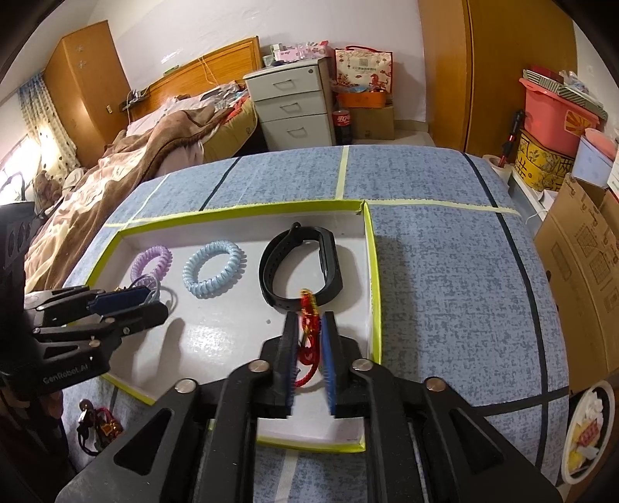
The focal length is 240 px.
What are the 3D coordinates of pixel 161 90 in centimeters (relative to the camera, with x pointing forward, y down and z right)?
(133.0, -143.0, -123.7)

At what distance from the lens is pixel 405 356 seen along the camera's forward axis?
119 mm

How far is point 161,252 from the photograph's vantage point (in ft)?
0.685

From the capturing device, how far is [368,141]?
4.369ft

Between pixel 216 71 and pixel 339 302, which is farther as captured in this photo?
pixel 216 71

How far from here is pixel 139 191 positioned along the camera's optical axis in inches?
13.92

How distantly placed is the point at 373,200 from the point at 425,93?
158.8cm

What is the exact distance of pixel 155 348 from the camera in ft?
0.484

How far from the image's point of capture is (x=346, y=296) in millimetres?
150

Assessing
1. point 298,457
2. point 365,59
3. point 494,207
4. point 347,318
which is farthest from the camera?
point 365,59

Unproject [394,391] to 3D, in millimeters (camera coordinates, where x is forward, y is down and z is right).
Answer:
(63, 41, 27)

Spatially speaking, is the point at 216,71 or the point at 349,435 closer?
the point at 349,435

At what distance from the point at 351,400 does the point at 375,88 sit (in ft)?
5.064

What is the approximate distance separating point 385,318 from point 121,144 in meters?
2.081

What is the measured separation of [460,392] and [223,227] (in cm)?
21.0

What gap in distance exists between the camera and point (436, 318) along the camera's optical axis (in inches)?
5.02

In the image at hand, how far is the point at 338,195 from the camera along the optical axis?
217mm
